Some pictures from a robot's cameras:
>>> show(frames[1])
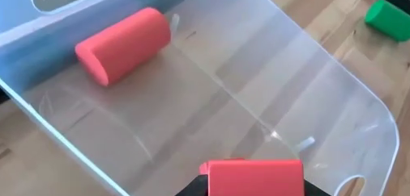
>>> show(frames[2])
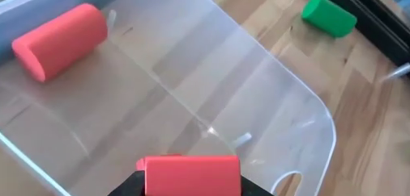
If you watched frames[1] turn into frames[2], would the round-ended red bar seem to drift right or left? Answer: Left.
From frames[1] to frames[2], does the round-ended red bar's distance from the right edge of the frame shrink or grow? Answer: Grow.
